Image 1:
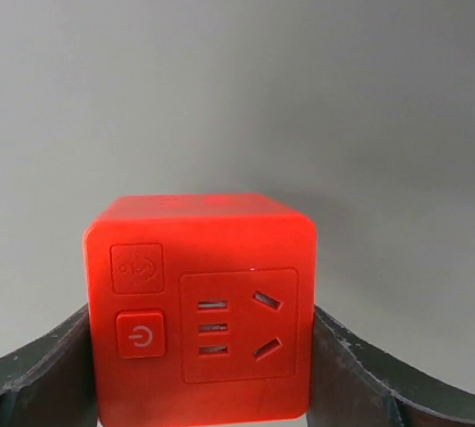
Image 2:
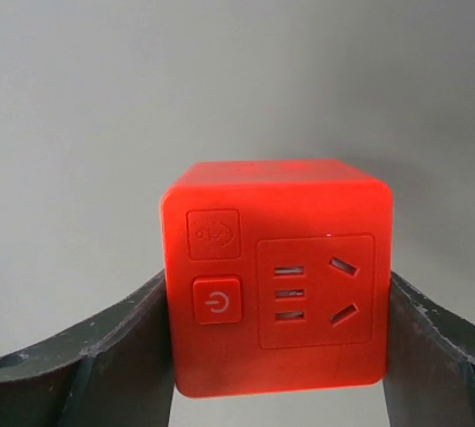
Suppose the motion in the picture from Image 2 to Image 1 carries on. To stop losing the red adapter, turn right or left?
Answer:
Left
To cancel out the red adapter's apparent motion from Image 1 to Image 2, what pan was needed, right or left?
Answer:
Right
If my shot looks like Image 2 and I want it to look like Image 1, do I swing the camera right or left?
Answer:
Right
